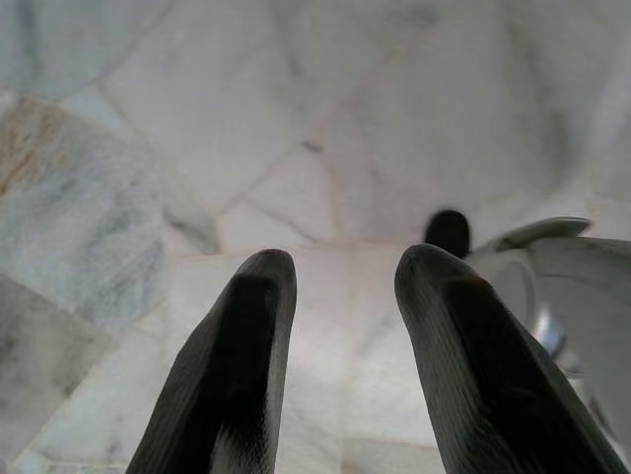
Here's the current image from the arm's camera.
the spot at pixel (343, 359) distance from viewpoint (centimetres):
68
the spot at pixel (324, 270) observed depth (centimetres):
67
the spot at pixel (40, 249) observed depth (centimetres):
74
